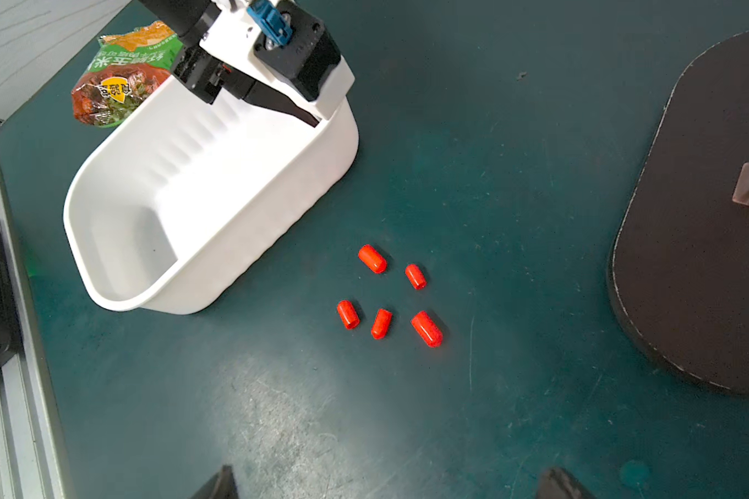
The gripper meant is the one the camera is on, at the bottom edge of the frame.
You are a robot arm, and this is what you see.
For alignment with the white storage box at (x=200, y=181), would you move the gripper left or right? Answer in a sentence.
Relative to my fingers, the white storage box at (x=200, y=181) is on my left.
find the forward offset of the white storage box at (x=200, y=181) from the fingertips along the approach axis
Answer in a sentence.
For the fingertips to be even with the white storage box at (x=200, y=181), the arm must advance 32.2 cm.
